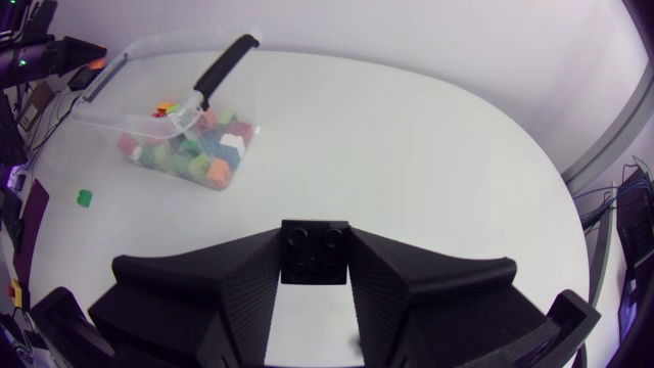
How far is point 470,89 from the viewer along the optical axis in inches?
19.32

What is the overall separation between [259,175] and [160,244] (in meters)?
0.188

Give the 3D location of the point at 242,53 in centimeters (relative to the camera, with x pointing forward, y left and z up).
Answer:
(21.6, 8.0, 12.6)

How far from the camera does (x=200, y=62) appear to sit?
0.301 m

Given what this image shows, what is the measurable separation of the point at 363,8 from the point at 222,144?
401 millimetres

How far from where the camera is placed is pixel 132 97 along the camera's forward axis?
31.0cm

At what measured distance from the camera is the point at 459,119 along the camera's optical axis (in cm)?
41.0

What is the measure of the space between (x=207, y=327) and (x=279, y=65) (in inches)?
20.97

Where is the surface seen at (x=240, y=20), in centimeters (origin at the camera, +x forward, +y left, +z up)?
(47.1, 19.4, 38.0)

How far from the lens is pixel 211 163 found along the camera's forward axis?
26.5 cm

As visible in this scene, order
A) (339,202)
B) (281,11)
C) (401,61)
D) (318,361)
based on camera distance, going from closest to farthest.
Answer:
(318,361)
(339,202)
(281,11)
(401,61)

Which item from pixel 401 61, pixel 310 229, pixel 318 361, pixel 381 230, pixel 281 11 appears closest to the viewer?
pixel 310 229

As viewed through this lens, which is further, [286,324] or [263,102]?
[263,102]

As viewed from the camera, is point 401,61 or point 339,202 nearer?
point 339,202

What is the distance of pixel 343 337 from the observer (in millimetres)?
223

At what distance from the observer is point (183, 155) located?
9.58 inches

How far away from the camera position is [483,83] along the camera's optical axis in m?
0.459

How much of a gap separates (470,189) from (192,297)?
0.401 meters

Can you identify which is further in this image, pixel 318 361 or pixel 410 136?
pixel 410 136

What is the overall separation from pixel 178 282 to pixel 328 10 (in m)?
0.542

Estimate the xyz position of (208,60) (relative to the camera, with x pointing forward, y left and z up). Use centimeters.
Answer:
(29.6, 16.5, 16.9)

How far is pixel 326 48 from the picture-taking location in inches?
20.14

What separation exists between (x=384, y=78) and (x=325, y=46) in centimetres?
16.7
